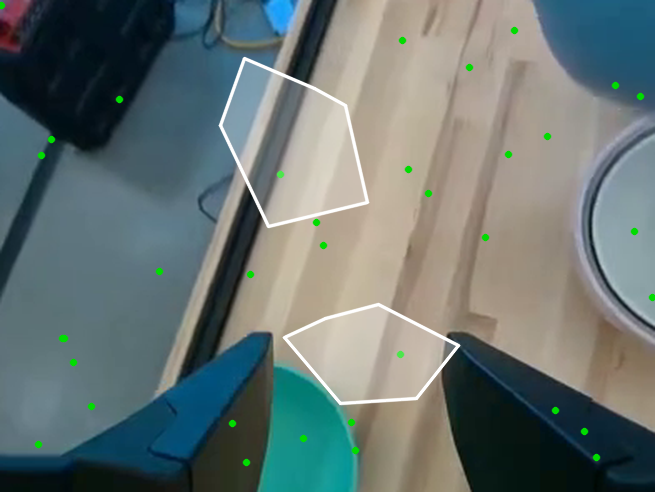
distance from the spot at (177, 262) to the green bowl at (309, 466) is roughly 1.17 m
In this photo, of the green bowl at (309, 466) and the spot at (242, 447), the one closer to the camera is the spot at (242, 447).
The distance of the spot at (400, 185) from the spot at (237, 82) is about 1.31 m.
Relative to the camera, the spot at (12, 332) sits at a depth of 1.57 m.
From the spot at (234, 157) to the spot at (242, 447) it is 1.58 m.
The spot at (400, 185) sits 0.51 m from the camera.
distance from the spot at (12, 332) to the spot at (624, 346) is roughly 1.66 m
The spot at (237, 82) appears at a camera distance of 1.69 m.
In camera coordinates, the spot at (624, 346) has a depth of 0.42 m.
